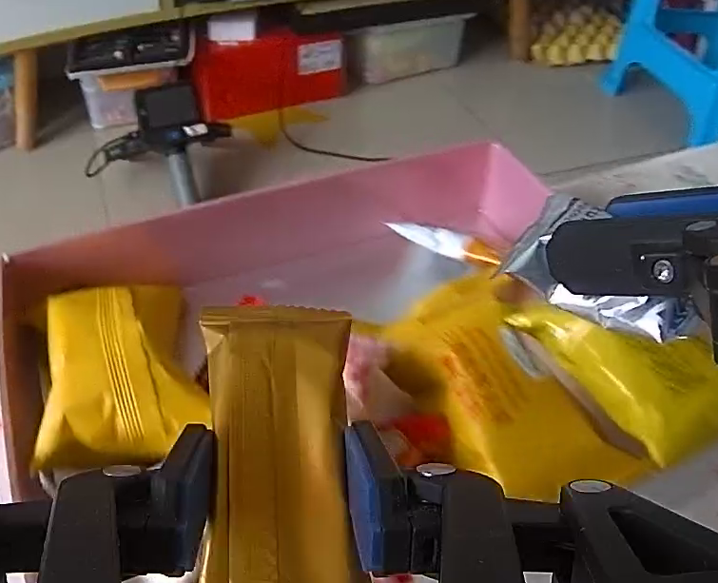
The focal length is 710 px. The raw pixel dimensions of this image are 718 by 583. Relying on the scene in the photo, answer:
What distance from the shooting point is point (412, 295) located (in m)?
0.338

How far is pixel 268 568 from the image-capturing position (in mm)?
134

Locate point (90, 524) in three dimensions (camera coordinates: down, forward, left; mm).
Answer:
(31, 86, 35)

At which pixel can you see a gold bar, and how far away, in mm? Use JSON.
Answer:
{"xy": [273, 457], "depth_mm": 149}

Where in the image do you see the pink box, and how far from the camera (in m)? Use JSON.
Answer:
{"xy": [284, 221], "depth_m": 0.333}

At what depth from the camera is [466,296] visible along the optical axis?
0.275 meters

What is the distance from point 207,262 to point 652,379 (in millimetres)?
204

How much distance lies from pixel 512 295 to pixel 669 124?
105.8cm

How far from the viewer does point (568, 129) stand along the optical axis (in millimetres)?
1110

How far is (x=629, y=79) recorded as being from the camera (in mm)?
1252

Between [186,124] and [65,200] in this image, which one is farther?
[65,200]

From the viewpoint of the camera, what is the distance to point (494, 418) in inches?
9.25

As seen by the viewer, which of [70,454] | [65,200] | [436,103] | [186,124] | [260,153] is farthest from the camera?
[436,103]

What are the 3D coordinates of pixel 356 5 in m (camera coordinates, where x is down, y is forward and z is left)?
(-0.435, 1.024, -0.002)

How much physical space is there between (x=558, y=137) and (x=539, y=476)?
0.956 meters

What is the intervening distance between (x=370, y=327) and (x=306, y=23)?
0.849 meters

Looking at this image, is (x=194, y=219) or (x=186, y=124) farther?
(x=186, y=124)

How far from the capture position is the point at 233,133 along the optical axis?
1.035 metres

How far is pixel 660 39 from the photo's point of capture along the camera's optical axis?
105.6cm
